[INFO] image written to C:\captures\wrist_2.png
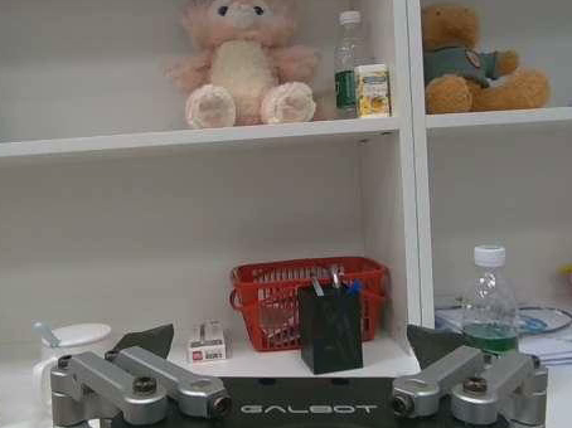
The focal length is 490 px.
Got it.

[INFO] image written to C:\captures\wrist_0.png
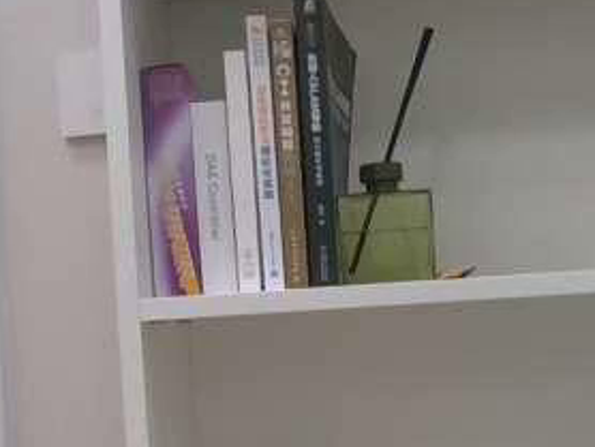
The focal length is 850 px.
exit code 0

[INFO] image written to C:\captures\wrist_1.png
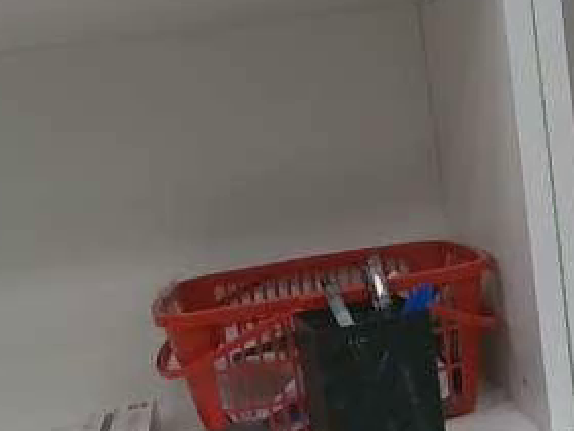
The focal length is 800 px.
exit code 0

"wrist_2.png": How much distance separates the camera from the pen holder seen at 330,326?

It's 67.6 centimeters away.

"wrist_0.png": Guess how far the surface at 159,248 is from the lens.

Around 73.2 centimeters.

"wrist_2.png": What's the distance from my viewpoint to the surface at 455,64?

The surface at 455,64 sits about 81.4 centimeters away.

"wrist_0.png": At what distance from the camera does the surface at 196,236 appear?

I'd estimate 73.4 centimeters.

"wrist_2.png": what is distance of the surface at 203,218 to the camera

91.4 centimeters or so.

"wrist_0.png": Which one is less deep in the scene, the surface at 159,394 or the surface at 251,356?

The surface at 159,394, I think.

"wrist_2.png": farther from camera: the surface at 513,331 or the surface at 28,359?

Farther: the surface at 28,359

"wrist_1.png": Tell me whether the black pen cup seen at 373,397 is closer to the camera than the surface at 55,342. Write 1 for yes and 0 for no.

1

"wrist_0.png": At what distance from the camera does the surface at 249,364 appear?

Approximately 89.8 centimeters.

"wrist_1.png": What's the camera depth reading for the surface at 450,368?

I'd estimate 57.4 centimeters.

